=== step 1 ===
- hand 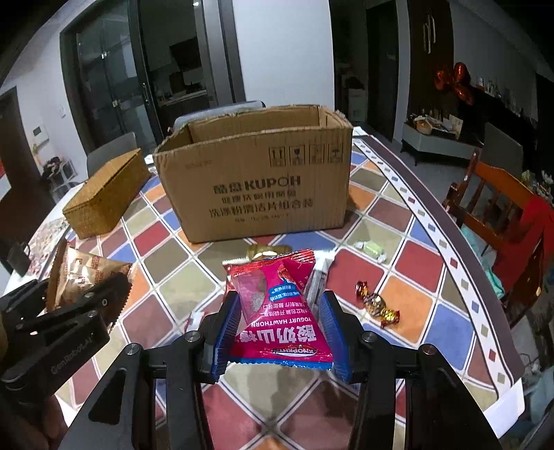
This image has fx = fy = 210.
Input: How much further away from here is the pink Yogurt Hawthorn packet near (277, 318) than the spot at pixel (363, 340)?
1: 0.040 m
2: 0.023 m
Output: 2
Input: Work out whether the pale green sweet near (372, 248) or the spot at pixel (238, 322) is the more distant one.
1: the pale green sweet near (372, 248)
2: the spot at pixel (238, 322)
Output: 1
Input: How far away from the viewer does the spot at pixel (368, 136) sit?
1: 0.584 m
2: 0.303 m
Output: 1
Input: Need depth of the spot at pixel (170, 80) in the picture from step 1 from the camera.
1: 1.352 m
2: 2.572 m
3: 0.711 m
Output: 2
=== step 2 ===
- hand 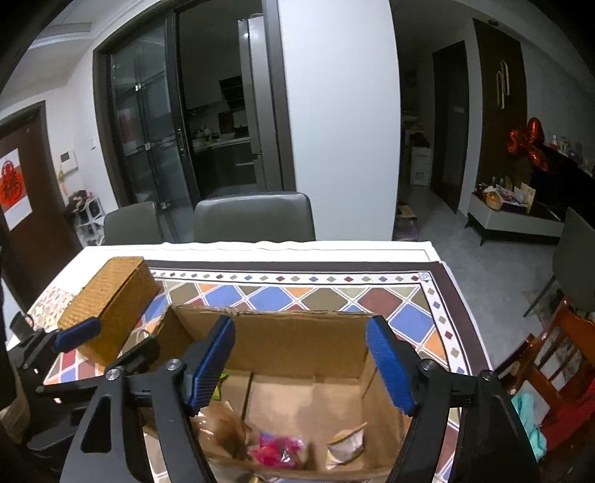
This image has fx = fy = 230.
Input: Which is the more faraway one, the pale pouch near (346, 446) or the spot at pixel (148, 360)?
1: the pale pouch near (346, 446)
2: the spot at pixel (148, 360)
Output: 1
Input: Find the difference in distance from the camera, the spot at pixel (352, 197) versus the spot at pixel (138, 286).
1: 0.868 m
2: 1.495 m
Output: 1
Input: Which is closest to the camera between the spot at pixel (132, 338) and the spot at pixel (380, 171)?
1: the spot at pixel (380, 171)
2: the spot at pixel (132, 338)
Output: 2
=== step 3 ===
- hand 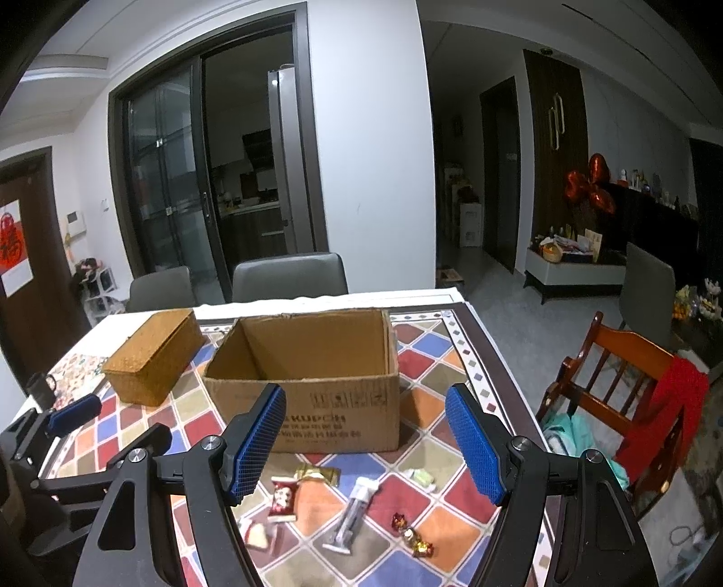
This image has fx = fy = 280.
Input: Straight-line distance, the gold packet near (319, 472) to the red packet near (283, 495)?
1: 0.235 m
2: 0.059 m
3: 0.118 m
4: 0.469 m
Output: 2
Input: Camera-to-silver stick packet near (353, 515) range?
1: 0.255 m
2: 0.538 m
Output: 1
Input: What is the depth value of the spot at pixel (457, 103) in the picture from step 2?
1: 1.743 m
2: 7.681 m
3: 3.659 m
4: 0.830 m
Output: 1
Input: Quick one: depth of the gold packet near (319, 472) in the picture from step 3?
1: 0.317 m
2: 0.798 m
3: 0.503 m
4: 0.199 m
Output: 1
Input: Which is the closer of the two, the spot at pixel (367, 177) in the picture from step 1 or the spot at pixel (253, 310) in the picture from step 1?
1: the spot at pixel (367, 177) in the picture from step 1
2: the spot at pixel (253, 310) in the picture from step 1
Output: 2
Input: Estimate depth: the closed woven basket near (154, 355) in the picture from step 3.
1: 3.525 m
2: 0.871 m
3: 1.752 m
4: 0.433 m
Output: 4
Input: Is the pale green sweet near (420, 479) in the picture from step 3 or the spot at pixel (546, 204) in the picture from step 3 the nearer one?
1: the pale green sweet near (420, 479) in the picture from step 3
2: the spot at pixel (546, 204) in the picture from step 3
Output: 1
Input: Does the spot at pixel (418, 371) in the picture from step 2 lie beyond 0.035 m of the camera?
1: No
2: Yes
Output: 2
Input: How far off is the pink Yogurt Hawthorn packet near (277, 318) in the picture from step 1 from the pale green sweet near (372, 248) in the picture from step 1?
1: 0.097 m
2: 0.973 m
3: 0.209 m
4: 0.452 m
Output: 3
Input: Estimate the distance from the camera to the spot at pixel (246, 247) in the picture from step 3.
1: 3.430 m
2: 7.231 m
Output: 1
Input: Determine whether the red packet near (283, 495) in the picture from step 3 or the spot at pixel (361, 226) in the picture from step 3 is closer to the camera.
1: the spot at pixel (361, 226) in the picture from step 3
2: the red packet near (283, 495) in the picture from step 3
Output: 2
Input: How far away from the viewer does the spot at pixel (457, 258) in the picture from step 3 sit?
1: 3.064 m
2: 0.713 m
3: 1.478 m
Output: 1
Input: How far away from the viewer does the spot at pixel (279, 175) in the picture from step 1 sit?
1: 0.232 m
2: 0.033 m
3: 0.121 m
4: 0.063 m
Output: 1
